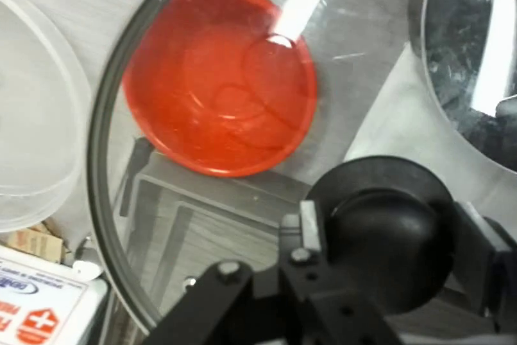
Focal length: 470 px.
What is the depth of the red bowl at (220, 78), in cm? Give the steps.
Actual size ~ 15.7 cm
Opposite edges: (175, 160), (276, 7)
Size in pixels = sqrt((276 - 175)**2 + (160 - 7)**2) = 183 px
Depth = focal length * actual size / size in pixels = 470 * 15.7 / 183 = 40.3 cm
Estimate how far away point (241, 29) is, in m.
0.41
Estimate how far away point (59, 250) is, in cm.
54.3
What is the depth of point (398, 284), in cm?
15.6
